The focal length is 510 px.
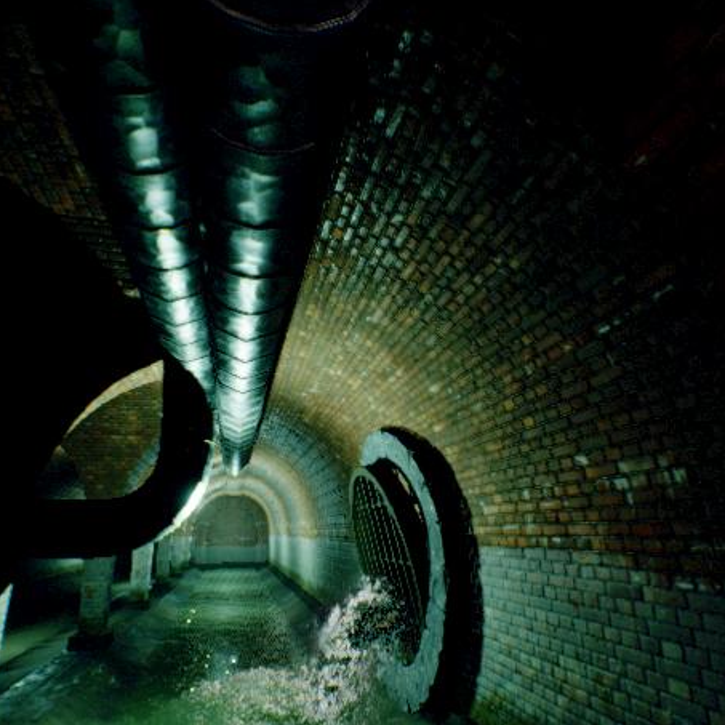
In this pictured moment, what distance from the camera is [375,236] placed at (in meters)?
4.07

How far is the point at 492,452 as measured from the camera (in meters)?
4.67

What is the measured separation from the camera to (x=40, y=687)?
649 centimetres

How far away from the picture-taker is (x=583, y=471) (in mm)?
3535

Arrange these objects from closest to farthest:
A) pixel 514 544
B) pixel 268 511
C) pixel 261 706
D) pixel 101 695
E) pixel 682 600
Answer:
1. pixel 682 600
2. pixel 514 544
3. pixel 101 695
4. pixel 261 706
5. pixel 268 511

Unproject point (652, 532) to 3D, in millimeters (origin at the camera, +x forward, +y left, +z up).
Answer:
(2969, -1665, -980)

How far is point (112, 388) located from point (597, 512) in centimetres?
540

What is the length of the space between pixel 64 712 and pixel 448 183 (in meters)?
7.16

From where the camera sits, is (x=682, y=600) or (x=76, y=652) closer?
(x=682, y=600)

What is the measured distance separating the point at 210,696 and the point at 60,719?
260 cm

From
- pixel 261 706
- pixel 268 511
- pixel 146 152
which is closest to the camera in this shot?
pixel 146 152

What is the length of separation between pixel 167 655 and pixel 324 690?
158 inches

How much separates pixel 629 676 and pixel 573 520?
971 millimetres

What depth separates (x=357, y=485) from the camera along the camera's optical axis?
726cm

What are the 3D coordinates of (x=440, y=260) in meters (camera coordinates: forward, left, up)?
(3.92, -0.58, 0.76)

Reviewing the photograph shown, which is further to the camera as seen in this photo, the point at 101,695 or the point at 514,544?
the point at 101,695

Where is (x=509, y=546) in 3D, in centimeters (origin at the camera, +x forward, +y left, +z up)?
(443, -128, -161)

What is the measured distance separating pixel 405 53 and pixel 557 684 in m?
4.22

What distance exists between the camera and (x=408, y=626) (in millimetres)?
6260

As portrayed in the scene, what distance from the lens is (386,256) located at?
13.9 feet

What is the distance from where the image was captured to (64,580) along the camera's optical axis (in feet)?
70.2

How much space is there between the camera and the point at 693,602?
106 inches
